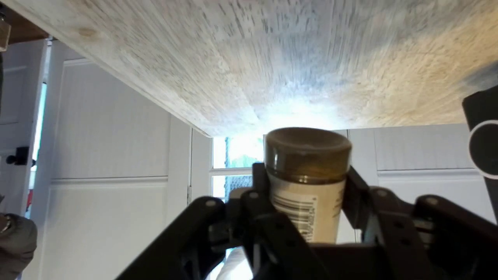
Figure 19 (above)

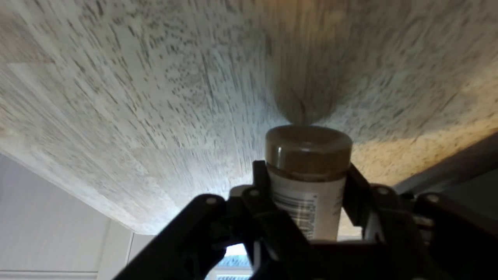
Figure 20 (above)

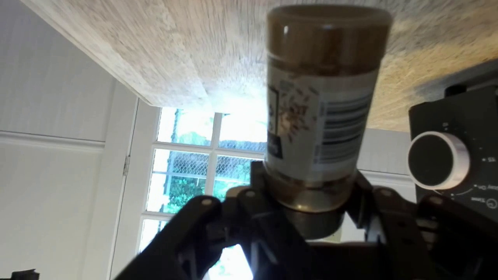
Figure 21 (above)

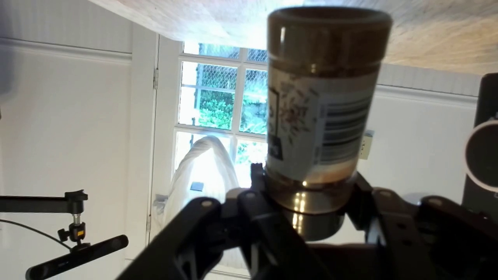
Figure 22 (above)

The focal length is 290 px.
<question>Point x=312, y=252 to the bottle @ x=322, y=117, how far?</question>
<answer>~4.5 centimetres.</answer>
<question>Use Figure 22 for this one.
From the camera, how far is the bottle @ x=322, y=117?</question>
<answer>~10.0 centimetres.</answer>
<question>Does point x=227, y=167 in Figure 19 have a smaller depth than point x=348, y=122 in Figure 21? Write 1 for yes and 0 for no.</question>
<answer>0</answer>
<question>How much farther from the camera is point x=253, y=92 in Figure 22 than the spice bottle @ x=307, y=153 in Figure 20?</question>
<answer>139.9 centimetres.</answer>
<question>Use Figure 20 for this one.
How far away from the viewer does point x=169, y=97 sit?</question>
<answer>~15.0 centimetres.</answer>
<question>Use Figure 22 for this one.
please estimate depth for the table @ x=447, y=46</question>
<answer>~22.4 centimetres.</answer>
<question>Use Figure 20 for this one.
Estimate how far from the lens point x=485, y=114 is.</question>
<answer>~16.0 centimetres.</answer>
